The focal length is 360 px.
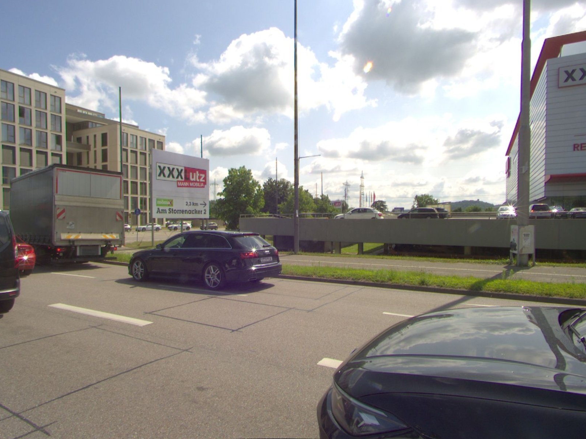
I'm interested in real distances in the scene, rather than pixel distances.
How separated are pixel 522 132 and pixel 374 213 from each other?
1669 cm

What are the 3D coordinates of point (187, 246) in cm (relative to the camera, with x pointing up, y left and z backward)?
(-71, 284, -957)

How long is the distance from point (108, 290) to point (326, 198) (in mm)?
54274

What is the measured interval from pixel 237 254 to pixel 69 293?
3.99 m

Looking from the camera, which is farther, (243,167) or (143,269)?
(243,167)

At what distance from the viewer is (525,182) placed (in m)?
11.8

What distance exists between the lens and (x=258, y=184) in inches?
1537

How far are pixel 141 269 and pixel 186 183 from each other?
15.3 metres

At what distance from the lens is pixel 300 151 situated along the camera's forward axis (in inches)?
654

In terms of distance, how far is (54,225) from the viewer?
12577mm

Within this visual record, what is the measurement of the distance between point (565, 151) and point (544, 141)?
3312 mm

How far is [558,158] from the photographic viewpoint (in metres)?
59.5

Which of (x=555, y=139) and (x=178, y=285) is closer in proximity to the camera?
(x=178, y=285)

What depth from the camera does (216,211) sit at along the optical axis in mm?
39387

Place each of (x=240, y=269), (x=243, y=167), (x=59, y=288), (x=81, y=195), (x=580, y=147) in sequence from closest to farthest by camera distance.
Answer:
(x=240, y=269)
(x=59, y=288)
(x=81, y=195)
(x=243, y=167)
(x=580, y=147)

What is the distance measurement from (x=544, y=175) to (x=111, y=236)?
6689cm

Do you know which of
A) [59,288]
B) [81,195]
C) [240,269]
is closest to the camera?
[240,269]

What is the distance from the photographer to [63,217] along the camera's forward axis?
1275 centimetres

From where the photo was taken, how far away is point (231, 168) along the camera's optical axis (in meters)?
38.0

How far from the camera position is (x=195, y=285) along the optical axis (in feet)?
31.4

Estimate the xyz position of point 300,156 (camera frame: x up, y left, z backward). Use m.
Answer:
(2.75, -0.32, -16.50)

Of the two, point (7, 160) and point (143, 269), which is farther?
point (7, 160)

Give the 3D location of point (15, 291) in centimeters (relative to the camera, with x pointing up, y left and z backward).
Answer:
(-116, 464, -579)
